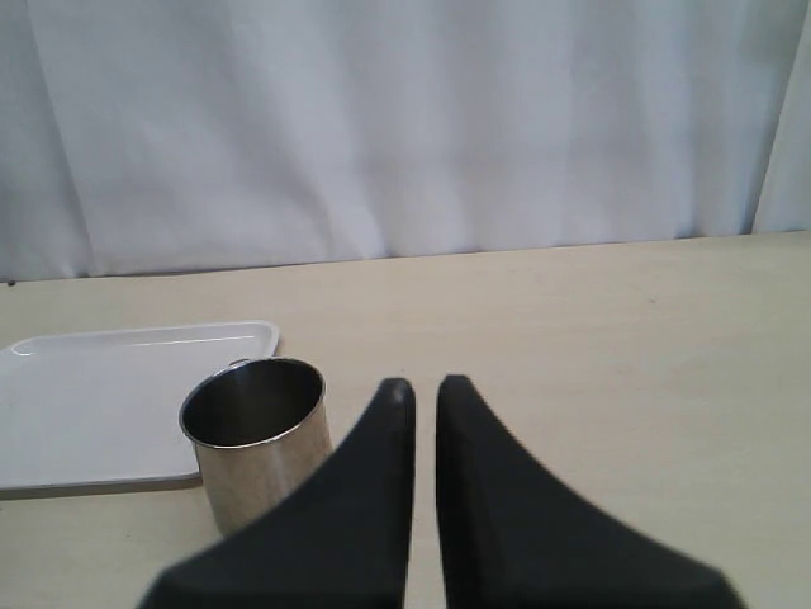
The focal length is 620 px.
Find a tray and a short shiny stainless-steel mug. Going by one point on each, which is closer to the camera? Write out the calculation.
Tray: at (91, 400), depth ≈ 51.7 cm
Short shiny stainless-steel mug: at (255, 419), depth ≈ 40.9 cm
Comparison: 40.9 < 51.7
Closer: short shiny stainless-steel mug
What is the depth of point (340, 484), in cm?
7.7
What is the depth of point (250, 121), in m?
0.658
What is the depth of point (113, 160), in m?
0.685
